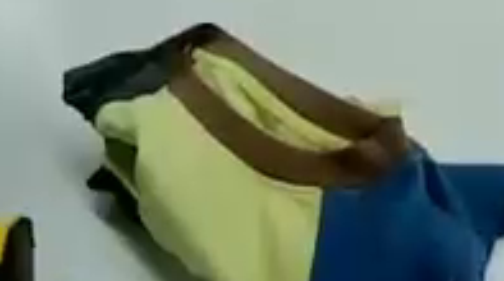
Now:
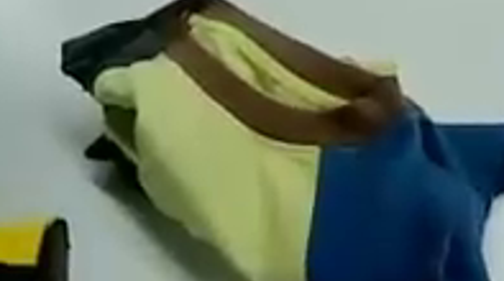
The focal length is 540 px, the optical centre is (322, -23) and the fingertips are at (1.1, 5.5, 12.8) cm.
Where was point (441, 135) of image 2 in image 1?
[445, 177]
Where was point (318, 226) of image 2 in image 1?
[319, 268]
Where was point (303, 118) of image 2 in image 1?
[304, 159]
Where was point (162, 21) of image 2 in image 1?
[165, 54]
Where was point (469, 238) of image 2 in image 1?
out of view
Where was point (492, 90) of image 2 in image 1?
[494, 125]
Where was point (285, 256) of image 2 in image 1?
out of view
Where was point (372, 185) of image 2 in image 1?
[375, 227]
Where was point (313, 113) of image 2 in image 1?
[315, 154]
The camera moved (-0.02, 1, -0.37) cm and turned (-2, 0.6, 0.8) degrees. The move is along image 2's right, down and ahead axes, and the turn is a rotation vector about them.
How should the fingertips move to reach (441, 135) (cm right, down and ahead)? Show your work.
Match in image 1: (445, 177)
Lens distortion: too large to triangulate
Estimated depth ≈ 24.6 cm
Right of the camera ≈ 5.7 cm
Down from the camera ≈ 7.5 cm
From the fingertips = (right, down, depth) − fingertips = (5.7, 7.5, 24.6) − (1.1, 5.5, 12.8) = (4.6, 2.0, 11.8) cm
Between the fingers? no
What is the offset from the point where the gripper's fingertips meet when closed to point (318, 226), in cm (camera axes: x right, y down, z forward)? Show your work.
Match in image 1: (319, 268)
Lens distortion: too large to triangulate
Estimated depth ≈ 19.6 cm
Right of the camera ≈ -0.2 cm
Down from the camera ≈ 9.8 cm
From the fingertips = (right, down, depth) − fingertips = (-0.2, 9.8, 19.6) − (1.1, 5.5, 12.8) = (-1.3, 4.3, 6.8) cm
Between the fingers? no
